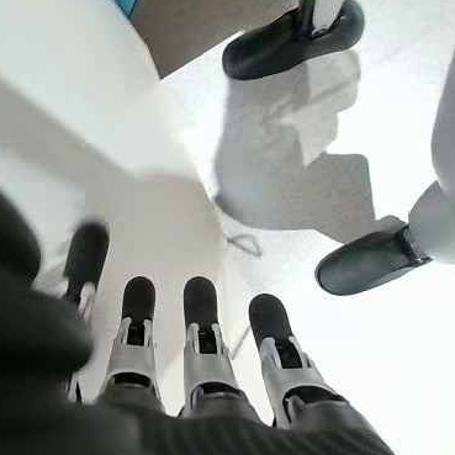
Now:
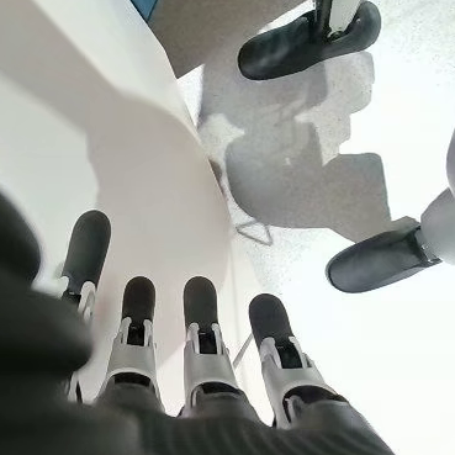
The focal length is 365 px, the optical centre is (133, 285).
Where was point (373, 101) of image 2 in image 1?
[358, 100]
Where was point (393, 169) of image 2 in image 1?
[379, 171]
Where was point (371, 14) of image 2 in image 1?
[355, 12]
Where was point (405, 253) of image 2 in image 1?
[393, 253]
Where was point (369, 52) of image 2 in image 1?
[354, 50]
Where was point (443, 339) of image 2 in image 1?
[434, 341]
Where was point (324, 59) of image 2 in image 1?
[308, 58]
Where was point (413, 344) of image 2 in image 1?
[404, 346]
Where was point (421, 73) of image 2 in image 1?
[405, 72]
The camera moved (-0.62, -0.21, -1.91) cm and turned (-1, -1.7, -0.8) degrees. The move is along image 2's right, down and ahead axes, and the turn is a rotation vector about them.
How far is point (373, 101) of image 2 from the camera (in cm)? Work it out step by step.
Match in image 1: (358, 100)
Lens distortion: small
Without the rotation = (358, 100) rotated by (1, 1.7, 0.8) degrees = (378, 92)
Shift in y = 92 - 101 = -9 px, too small to triangulate
Depth ≈ 51.2 cm
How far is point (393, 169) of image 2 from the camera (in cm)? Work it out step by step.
Match in image 1: (379, 171)
Lens distortion: small
Without the rotation = (379, 171) rotated by (1, 1.7, 0.8) degrees = (398, 165)
Shift in x = 398 - 393 = 5 px, too small to triangulate
Depth ≈ 50.8 cm
